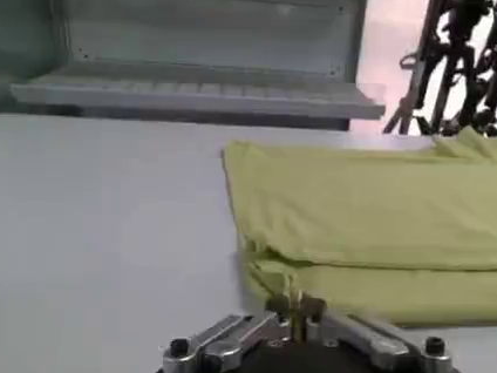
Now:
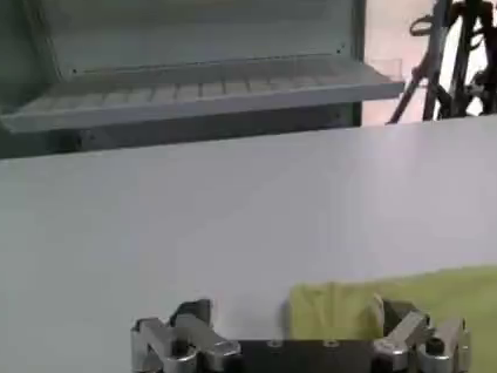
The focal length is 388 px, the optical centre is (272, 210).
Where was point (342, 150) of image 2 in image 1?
[305, 145]
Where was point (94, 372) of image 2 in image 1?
[68, 257]
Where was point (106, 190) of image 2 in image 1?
[98, 148]
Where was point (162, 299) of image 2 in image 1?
[129, 222]
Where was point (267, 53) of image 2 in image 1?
[268, 65]
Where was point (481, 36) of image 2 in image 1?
[460, 76]
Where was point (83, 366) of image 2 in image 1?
[60, 253]
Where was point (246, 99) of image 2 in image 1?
[240, 102]
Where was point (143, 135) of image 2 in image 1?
hidden
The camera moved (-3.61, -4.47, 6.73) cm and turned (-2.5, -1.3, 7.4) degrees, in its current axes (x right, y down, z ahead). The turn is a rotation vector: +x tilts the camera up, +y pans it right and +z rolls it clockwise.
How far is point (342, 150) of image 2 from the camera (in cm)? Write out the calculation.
Match in image 1: (305, 145)
Lens distortion: small
Corrected for the turn = (305, 145) rotated by (2.5, 1.3, -7.4) degrees = (304, 123)
Disparity in x = 304 - 342 = -38 px
Pixels from centre = 304 - 272 = 32 px
Depth = (focal length · move right - pixels from centre · move ahead) / disparity = (388 · (-3.61) - 32 · 6.73) / (-38) = (-1400.68 - 215.36) / (-38) = -1616.04 / (-38) = 42.5 cm
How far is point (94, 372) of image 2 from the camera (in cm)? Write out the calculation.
Match in image 1: (68, 257)
Lens distortion: small
Corrected for the turn = (68, 257) rotated by (2.5, 1.3, -7.4) degrees = (87, 264)
Disparity in y = 264 - 372 = -108 px
Pixels from centre = 264 - 210 = 54 px
Depth = (focal length · move down - pixels from centre · move ahead) / disparity = (388 · (-4.47) - 54 · 6.73) / (-108) = (-1734.36 - 363.42) / (-108) = -2097.78 / (-108) = 19.4 cm
